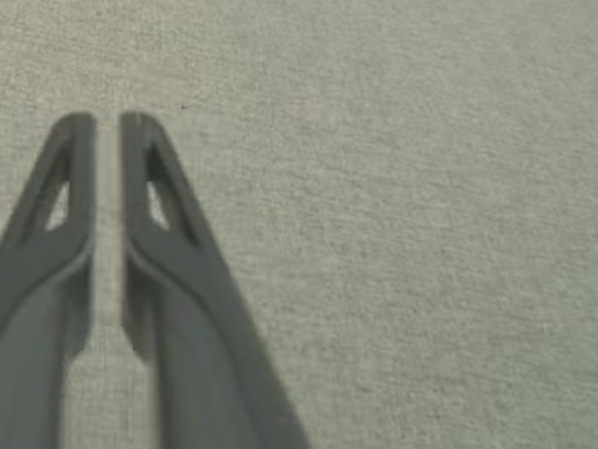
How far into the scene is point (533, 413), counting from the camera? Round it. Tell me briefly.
9 inches from the camera.
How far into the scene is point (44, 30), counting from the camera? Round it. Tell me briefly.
9 inches from the camera.
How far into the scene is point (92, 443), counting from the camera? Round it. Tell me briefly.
6 inches from the camera.
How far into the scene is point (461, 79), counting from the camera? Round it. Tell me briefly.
12 inches from the camera.
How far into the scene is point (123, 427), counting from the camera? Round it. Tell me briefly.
7 inches from the camera.
